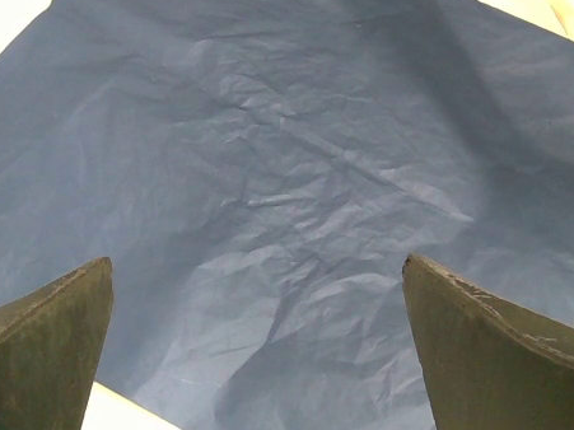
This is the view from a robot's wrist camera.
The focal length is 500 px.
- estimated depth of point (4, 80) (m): 0.422
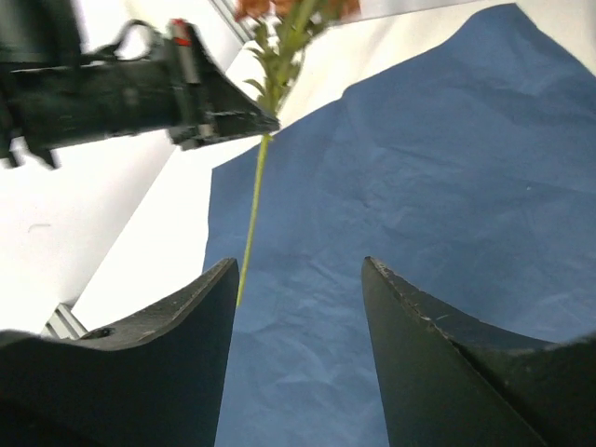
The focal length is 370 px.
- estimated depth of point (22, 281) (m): 0.669
